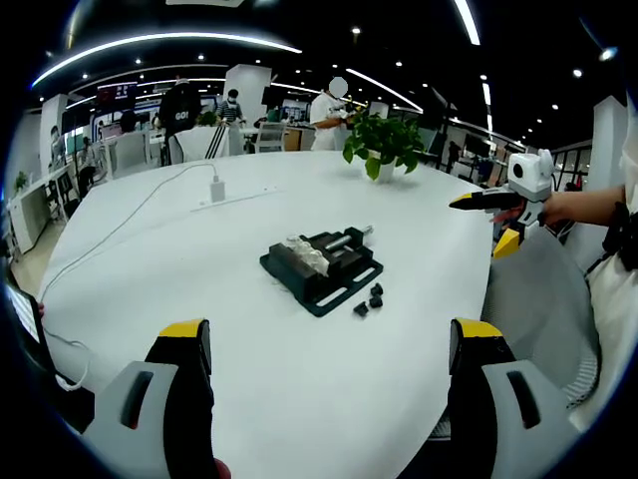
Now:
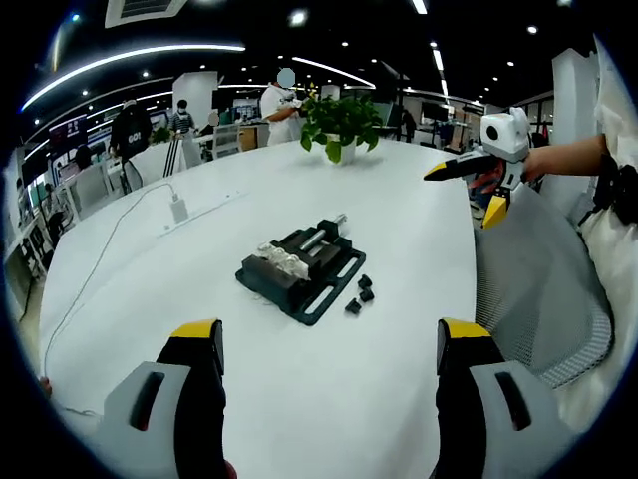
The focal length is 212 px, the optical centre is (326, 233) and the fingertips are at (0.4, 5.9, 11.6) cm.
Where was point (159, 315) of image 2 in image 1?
[177, 282]
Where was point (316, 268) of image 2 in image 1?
[336, 267]
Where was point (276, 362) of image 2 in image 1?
[280, 343]
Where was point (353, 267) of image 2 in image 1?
[369, 275]
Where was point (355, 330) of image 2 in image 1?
[361, 331]
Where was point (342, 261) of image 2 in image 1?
[360, 269]
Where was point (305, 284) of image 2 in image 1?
[322, 280]
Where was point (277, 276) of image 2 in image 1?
[299, 266]
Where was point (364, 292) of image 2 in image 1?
[374, 299]
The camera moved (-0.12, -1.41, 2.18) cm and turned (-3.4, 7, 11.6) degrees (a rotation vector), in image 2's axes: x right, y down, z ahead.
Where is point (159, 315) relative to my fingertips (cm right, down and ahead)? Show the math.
Match in image 1: (177, 282)
Lens distortion: too large to triangulate
Depth ≈ 20.1 cm
Right of the camera ≈ -22.2 cm
Down from the camera ≈ 11.1 cm
From the fingertips = (right, down, depth) - fingertips = (-22.2, 11.1, 20.1) - (0.4, 5.9, 11.6) = (-22.6, 5.2, 8.5) cm
Would closing now pinch that exact spot? no
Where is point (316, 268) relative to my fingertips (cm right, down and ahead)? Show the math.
Match in image 1: (336, 267)
Lens distortion: small
Without the rotation = (336, 267) rotated by (3.4, -7, -11.6) degrees = (316, 254)
Parallax in y = 254 - 268 = -14 px
Pixels from centre = 254 - 233 = 21 px
Depth = (focal length × move down - pixels from centre × move ahead) / parallax = (212 × (-1.41) - 21 × 2.18) / (-14) = (-298.92 - 45.78) / (-14) = -344.7 / (-14) = 24.6 cm
Right of the camera = (x - centre x) × depth / focal length = (316 - 326) × 24.6 / 212 = -1.2 cm
Down from the camera = (y - centre y) × depth / focal length = (268 - 233) × 24.6 / 212 = 4.1 cm
From the fingertips = (right, down, depth) - fingertips = (-1.2, 4.1, 24.6) - (0.4, 5.9, 11.6) = (-1.6, -1.8, 13.0) cm
Would closing now pinch that exact spot? no
